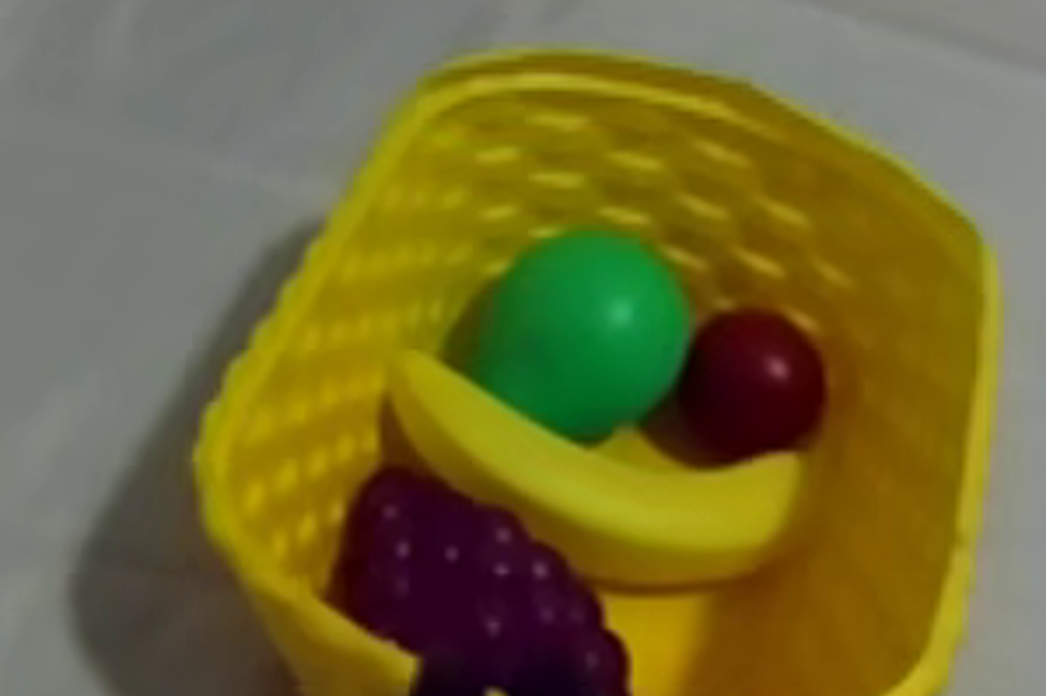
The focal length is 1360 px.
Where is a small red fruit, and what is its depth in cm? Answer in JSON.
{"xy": [753, 365], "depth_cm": 43.7}
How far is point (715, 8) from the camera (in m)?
0.641
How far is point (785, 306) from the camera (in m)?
0.462
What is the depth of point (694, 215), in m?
0.458
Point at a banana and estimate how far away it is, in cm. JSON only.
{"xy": [648, 526], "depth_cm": 40.3}
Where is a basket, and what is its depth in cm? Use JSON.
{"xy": [543, 141], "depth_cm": 44.6}
